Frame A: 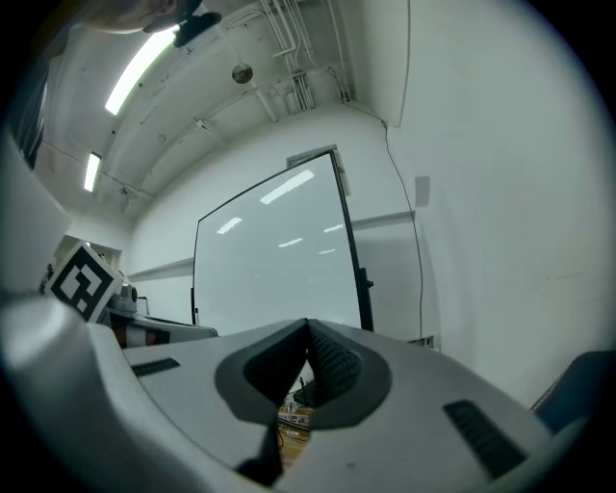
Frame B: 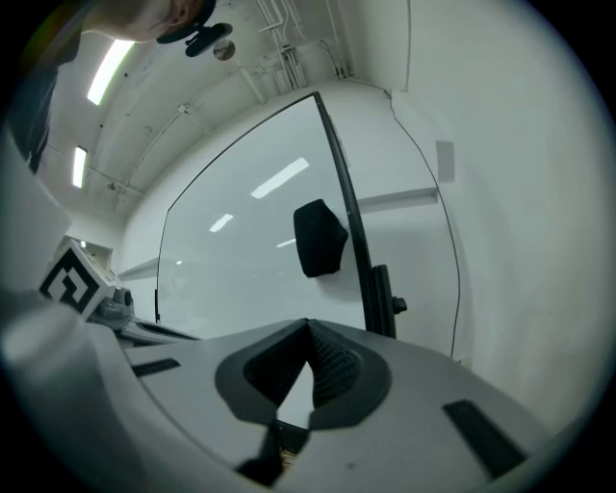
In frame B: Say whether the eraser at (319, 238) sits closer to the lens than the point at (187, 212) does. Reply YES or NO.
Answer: YES
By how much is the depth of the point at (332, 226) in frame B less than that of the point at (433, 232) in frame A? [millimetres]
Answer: 554 mm
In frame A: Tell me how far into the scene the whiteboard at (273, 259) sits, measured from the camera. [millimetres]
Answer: approx. 634 mm
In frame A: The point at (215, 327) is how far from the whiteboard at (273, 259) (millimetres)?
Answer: approx. 616 mm
